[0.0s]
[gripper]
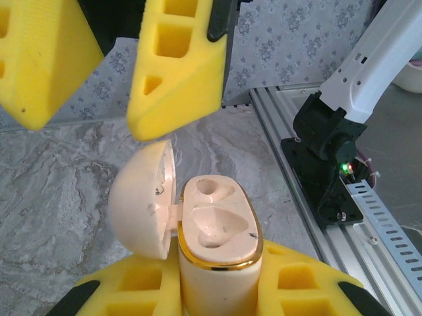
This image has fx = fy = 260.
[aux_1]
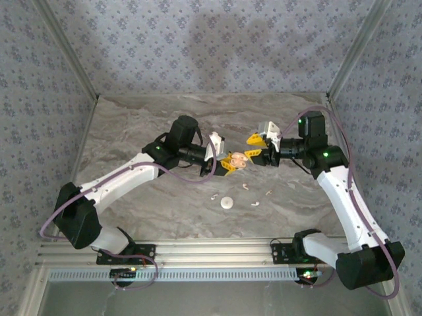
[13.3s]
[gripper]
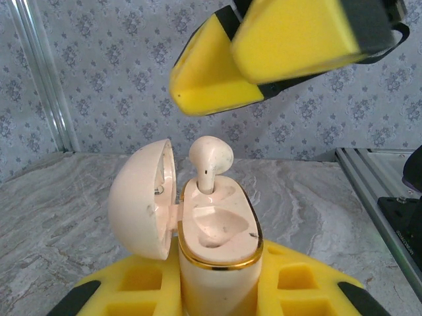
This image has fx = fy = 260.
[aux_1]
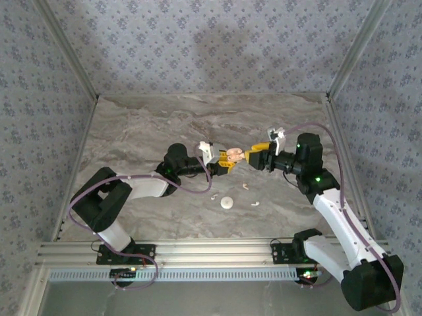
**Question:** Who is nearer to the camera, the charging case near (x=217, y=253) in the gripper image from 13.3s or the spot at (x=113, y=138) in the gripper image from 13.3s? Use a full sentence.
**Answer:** Between the spot at (x=113, y=138) in the gripper image from 13.3s and the charging case near (x=217, y=253) in the gripper image from 13.3s, the nearer to the camera turns out to be the charging case near (x=217, y=253) in the gripper image from 13.3s.

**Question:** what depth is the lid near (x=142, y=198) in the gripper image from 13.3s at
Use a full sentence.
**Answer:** The lid near (x=142, y=198) in the gripper image from 13.3s is at a depth of 71mm.

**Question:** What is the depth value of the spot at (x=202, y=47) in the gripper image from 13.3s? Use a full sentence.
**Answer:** Measured from the camera, the spot at (x=202, y=47) in the gripper image from 13.3s is 120mm away.

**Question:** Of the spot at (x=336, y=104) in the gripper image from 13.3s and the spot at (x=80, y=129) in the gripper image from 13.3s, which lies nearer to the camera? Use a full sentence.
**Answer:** Between the spot at (x=336, y=104) in the gripper image from 13.3s and the spot at (x=80, y=129) in the gripper image from 13.3s, the one that comes first in depth is the spot at (x=336, y=104) in the gripper image from 13.3s.

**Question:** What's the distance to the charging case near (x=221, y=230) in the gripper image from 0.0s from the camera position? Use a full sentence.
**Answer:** The picture puts the charging case near (x=221, y=230) in the gripper image from 0.0s at a depth of 68mm.

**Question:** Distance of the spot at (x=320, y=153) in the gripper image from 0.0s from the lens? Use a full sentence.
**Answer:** The range from the camera to the spot at (x=320, y=153) in the gripper image from 0.0s is 341mm.

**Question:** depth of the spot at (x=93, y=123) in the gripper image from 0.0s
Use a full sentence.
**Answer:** The depth of the spot at (x=93, y=123) in the gripper image from 0.0s is 573mm.

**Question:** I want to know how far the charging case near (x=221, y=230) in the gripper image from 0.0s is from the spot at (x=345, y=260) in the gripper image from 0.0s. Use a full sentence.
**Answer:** The estimated distance from the spot at (x=345, y=260) in the gripper image from 0.0s to the charging case near (x=221, y=230) in the gripper image from 0.0s is 354mm.

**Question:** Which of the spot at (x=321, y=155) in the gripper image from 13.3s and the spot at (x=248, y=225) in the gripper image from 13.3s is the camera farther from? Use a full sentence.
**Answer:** Looking at the spot at (x=321, y=155) in the gripper image from 13.3s and the spot at (x=248, y=225) in the gripper image from 13.3s, the one further back is the spot at (x=321, y=155) in the gripper image from 13.3s.

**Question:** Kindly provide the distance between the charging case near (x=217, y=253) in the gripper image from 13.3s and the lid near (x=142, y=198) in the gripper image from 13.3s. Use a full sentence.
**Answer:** The direct distance between the charging case near (x=217, y=253) in the gripper image from 13.3s and the lid near (x=142, y=198) in the gripper image from 13.3s works out to 25mm.

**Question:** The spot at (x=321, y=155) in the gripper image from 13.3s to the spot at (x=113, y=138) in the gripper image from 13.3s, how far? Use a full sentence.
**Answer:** distance from the spot at (x=321, y=155) in the gripper image from 13.3s to the spot at (x=113, y=138) in the gripper image from 13.3s is roughly 549mm

